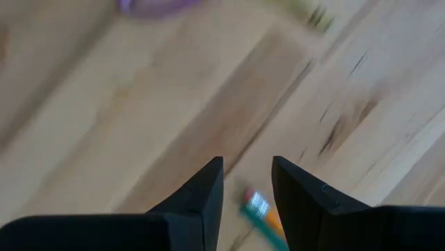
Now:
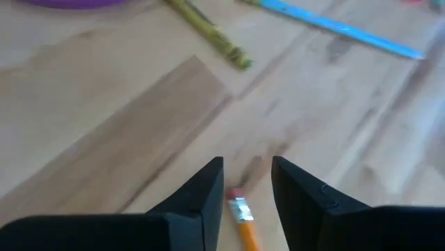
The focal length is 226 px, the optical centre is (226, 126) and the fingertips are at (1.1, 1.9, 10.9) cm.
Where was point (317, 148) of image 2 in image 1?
[412, 100]
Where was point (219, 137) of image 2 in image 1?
[304, 102]
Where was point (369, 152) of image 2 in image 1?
out of view
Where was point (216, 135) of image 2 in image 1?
[301, 101]
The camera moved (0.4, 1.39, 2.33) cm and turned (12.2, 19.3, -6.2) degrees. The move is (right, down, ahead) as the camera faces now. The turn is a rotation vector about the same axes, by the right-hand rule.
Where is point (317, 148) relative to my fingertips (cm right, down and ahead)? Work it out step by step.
Same point in image 1: (412, 100)
Lens distortion: small
Without the rotation = (412, 100) rotated by (-12.2, -19.3, 6.2) degrees = (309, 162)
Disparity in y = 162 - 148 = 14 px
Pixels from centre = 162 - 126 = 36 px
Depth = (focal length × move down - pixels from centre × move ahead) / disparity = (226 × 1.39 - 36 × 2.33) / 14 = (314.14 - 83.88) / 14 = 230.26 / 14 = 16.4 cm
Right of the camera = (x - centre x) × depth / focal length = (317 - 226) × 16.4 / 226 = 6.6 cm
Down from the camera = (y - centre y) × depth / focal length = (148 - 126) × 16.4 / 226 = 1.6 cm
Offset = (right, down, depth) - fingertips = (6.6, 1.6, 16.4) - (1.1, 1.9, 10.9) = (5.5, -0.3, 5.5) cm
Between the fingers? no
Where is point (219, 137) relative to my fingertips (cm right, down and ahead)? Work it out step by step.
Same point in image 1: (304, 102)
Lens distortion: small
Without the rotation = (304, 102) rotated by (-12.2, -19.3, 6.2) degrees = (224, 155)
Disparity in y = 155 - 137 = 18 px
Pixels from centre = 155 - 126 = 29 px
Depth = (focal length × move down - pixels from centre × move ahead) / disparity = (226 × 1.39 - 29 × 2.33) / 18 = (314.14 - 67.57) / 18 = 246.57 / 18 = 13.7 cm
Right of the camera = (x - centre x) × depth / focal length = (219 - 226) × 13.7 / 226 = -0.4 cm
Down from the camera = (y - centre y) × depth / focal length = (137 - 126) × 13.7 / 226 = 0.7 cm
Offset = (right, down, depth) - fingertips = (-0.4, 0.7, 13.7) - (1.1, 1.9, 10.9) = (-1.5, -1.2, 2.8) cm
Between the fingers? no
